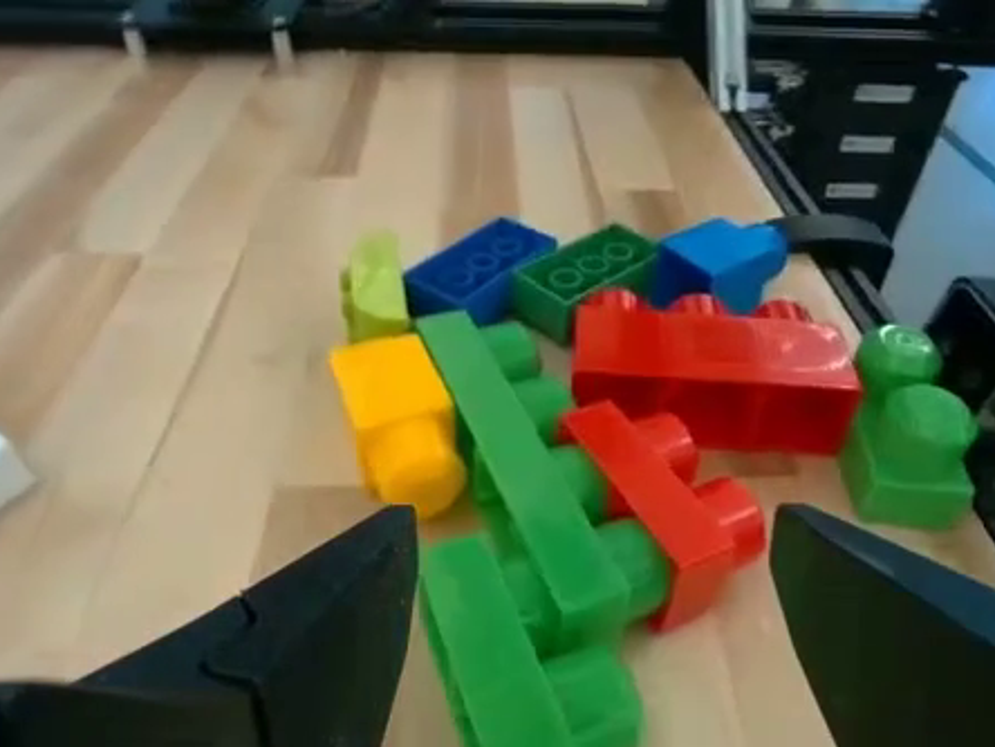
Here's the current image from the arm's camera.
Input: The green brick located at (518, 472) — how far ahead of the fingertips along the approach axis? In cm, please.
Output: Around 9.0 cm.
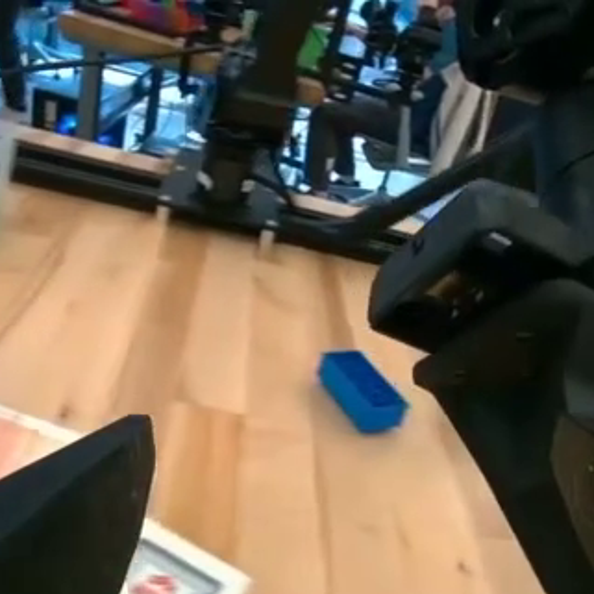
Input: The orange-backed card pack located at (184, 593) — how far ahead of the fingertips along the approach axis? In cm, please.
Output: Around 9.4 cm.
